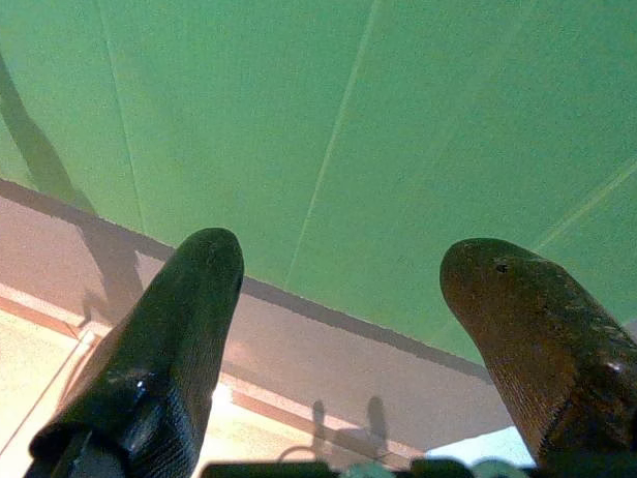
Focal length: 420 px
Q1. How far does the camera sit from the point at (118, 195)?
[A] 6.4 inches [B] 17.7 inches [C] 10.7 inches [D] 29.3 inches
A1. C

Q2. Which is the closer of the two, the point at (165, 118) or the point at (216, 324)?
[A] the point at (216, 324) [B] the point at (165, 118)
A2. A

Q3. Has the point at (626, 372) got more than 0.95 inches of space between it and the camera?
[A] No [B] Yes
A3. B

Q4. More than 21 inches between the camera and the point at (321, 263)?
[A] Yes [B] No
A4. B

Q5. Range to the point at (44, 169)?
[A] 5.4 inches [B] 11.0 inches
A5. B

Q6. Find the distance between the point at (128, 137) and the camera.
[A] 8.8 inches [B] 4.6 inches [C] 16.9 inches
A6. A

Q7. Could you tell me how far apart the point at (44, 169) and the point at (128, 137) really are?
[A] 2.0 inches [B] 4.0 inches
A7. B

